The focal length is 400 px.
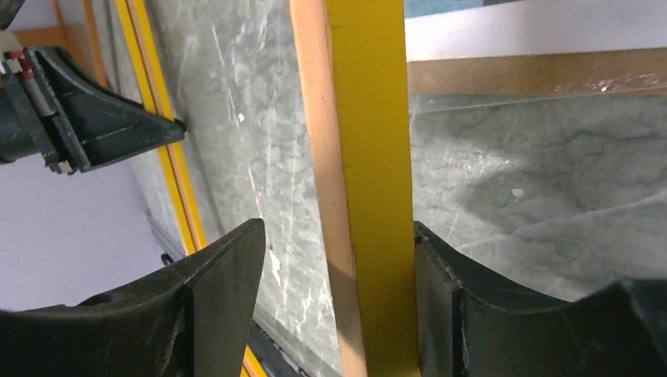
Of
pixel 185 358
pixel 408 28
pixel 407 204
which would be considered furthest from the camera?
pixel 408 28

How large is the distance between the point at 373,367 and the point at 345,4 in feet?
0.323

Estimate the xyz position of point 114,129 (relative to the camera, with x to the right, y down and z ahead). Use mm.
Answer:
(-182, -49, 332)

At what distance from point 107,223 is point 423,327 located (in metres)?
0.773

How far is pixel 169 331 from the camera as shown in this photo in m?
0.074

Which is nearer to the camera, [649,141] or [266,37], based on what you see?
[649,141]

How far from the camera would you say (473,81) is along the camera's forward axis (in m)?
0.125

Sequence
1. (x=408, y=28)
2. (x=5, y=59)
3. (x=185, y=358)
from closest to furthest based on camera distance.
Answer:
(x=185, y=358) → (x=408, y=28) → (x=5, y=59)

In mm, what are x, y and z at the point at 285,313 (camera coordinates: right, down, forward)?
(-44, 115, 367)

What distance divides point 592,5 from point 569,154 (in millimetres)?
41

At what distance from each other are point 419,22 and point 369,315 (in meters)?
0.096

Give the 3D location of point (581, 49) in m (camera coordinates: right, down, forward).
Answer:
(0.063, -0.035, 0.096)

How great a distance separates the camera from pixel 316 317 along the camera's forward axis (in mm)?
312

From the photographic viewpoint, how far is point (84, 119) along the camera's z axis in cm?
32.0

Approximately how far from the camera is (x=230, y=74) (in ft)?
0.883

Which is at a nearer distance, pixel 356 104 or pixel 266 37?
pixel 356 104

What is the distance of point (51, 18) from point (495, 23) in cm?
71.1

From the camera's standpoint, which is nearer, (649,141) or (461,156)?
(649,141)

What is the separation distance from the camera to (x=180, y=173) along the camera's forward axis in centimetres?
41.0

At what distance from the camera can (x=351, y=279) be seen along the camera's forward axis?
0.357ft

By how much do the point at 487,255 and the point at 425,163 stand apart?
0.044 m

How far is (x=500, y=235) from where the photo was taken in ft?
0.470

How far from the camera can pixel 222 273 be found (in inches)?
4.06
